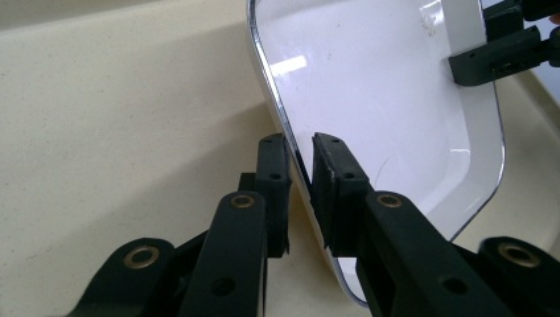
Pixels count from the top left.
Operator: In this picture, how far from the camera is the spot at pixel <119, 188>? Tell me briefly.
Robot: 11.4 centimeters from the camera.
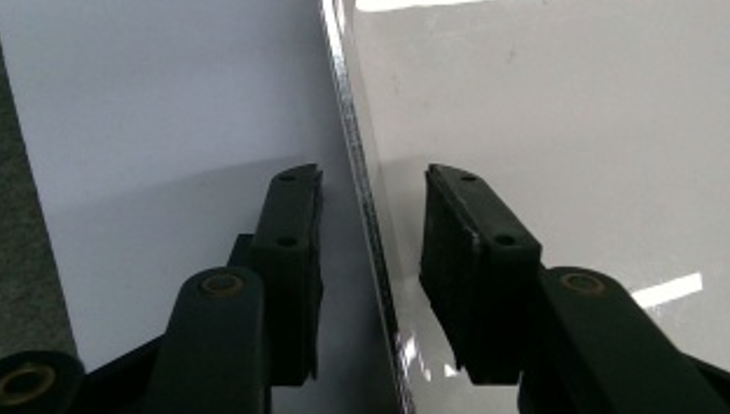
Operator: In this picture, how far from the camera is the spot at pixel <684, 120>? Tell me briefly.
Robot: 12.9 centimeters from the camera.
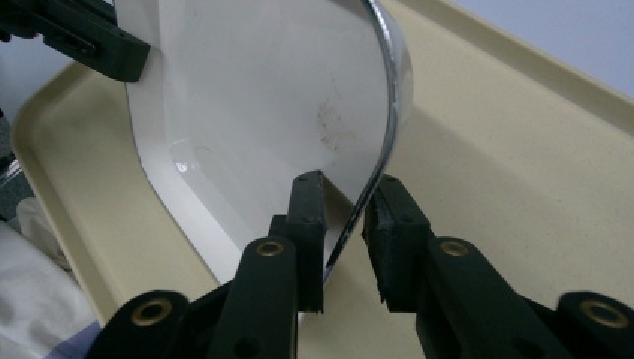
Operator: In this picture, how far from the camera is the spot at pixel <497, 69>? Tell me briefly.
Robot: 17.9 centimeters from the camera.
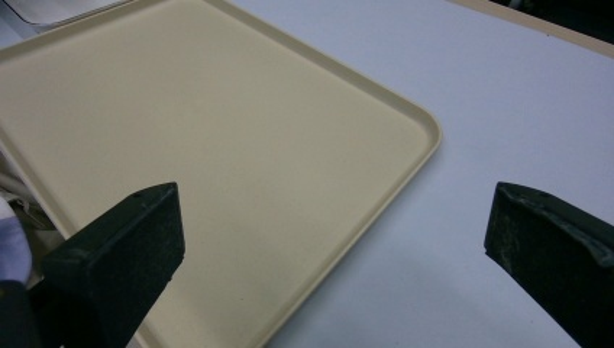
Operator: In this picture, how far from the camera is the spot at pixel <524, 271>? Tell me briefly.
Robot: 7.9 centimeters from the camera.
